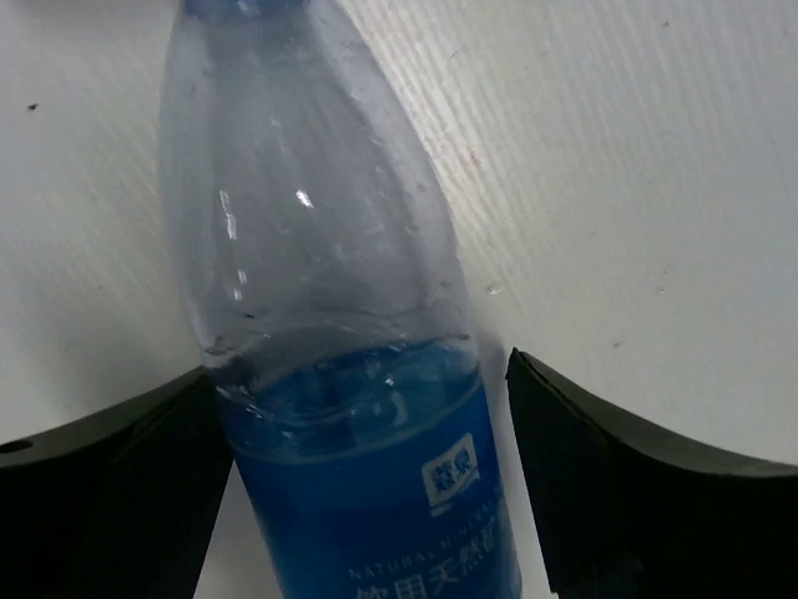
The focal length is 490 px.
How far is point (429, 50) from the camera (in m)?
0.135
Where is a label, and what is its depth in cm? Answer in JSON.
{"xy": [403, 521], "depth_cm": 9.9}
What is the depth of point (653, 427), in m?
0.088
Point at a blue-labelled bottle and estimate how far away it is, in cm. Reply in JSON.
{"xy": [312, 231], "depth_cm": 14.0}
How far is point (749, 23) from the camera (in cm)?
14.2
